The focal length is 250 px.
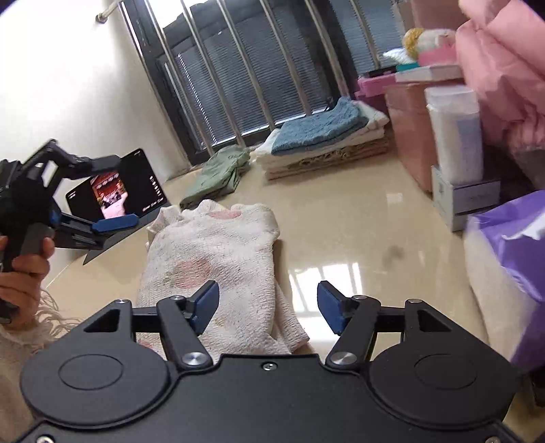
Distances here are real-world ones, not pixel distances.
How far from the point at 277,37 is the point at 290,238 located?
688 millimetres

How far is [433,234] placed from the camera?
0.688ft

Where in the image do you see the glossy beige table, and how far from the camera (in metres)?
(358, 217), 0.286 metres

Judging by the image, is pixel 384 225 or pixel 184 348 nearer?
pixel 184 348

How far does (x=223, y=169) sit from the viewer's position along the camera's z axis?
58.9 centimetres

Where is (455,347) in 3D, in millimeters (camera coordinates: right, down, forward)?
(52, 34, 50)

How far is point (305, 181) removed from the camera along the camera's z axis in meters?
0.443

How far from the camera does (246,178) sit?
1.947 feet

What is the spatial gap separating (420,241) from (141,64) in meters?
1.230

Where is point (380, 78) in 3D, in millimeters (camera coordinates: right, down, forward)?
(237, -311, 437)

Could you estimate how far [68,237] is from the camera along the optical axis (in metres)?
0.222

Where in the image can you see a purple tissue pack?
[504,259]

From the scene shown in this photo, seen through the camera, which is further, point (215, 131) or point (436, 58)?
point (215, 131)

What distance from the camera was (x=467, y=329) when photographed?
12.0cm

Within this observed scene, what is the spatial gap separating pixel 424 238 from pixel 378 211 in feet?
0.251

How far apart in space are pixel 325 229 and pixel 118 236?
1.858 ft

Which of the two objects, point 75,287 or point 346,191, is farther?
point 75,287

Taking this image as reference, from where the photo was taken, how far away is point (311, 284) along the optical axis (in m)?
0.223

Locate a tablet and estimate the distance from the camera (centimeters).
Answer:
[116,194], 64.3 centimeters

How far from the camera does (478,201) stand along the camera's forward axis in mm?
173
